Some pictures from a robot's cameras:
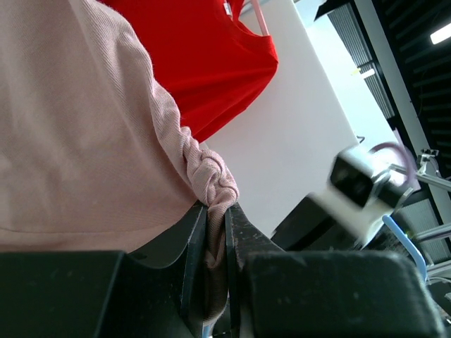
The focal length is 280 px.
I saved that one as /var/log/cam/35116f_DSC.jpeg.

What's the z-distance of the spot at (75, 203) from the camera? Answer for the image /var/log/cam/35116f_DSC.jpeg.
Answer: I'd estimate 0.172 meters.
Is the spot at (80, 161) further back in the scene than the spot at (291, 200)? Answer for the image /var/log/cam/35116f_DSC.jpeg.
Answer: No.
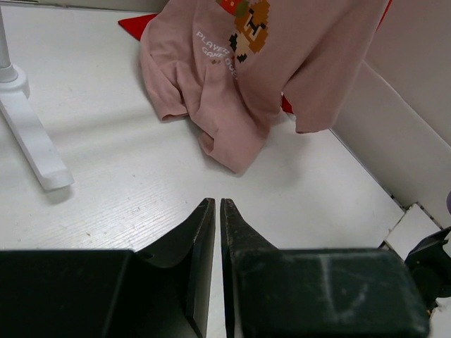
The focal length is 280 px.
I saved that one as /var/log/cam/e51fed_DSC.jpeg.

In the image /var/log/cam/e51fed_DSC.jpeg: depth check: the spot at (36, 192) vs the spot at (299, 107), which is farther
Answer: That would be the spot at (299, 107).
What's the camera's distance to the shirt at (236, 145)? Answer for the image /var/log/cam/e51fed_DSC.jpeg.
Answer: 0.452 meters from the camera.
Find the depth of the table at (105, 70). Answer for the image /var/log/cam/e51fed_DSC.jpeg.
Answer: The table at (105, 70) sits about 0.480 meters away.
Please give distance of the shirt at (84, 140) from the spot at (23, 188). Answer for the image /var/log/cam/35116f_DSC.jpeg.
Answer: Approximately 0.058 meters.
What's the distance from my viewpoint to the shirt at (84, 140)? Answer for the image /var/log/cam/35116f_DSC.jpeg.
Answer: 0.159 meters.
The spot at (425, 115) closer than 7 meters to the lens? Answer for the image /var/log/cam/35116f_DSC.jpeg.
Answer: Yes.
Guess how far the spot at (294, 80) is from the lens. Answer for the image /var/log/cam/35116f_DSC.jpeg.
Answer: About 0.734 meters.
